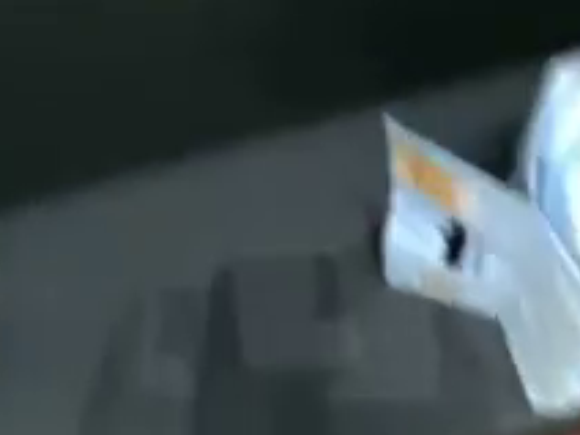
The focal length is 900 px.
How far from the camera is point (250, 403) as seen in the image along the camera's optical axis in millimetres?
303

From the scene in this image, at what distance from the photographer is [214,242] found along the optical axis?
0.332 meters

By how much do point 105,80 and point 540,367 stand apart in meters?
0.207

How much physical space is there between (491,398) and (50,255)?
0.554ft

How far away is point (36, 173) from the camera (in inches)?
13.86

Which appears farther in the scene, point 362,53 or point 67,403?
point 362,53

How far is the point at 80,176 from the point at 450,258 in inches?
6.04

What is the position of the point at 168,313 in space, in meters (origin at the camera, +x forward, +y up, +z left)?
(0.321, -0.035, 0.044)

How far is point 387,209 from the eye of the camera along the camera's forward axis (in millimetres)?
331

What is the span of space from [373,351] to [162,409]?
0.076m

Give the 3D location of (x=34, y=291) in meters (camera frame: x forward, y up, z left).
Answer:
(0.331, -0.028, 0.095)

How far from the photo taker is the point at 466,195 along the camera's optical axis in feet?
0.762

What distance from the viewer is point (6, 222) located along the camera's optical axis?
1.130ft

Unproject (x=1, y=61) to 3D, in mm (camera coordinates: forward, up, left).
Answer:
(377, 64, 120)

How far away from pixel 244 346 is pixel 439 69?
132mm

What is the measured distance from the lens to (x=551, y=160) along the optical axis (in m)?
0.215

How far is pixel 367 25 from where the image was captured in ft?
1.201

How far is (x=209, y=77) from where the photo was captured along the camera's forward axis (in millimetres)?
363

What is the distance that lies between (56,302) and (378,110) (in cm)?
14.2
